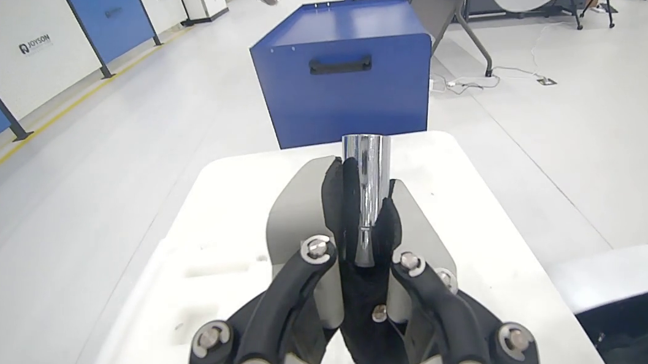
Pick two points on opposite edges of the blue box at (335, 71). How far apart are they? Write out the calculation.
Physical size ≈ 40.0 cm
Edges: (259, 81), (430, 59)
Size in pixels = √((430 − 259)² + (81 − 59)²) = 172 px
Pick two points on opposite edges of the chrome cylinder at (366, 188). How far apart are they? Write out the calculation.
Physical size ≈ 5.3 cm
Edges: (366, 134), (366, 266)
Size in pixels = 266 − 134 = 132 px
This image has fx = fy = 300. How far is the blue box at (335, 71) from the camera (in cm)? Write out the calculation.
Depth = focal length × physical size ÷ size in pixels = 300 × 40.0 ÷ 172 = 69.8 cm
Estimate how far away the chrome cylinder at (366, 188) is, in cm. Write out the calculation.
Depth = focal length × physical size ÷ size in pixels = 300 × 5.3 ÷ 132 = 12.0 cm
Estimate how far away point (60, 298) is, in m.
1.140
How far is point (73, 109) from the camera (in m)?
2.750
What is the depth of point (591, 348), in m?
0.318
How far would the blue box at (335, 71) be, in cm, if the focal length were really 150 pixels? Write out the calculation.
Depth = focal length × physical size ÷ size in pixels = 150 × 40.0 ÷ 172 = 34.9 cm
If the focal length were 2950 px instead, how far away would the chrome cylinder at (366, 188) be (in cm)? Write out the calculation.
Depth = focal length × physical size ÷ size in pixels = 2950 × 5.3 ÷ 132 = 118.4 cm
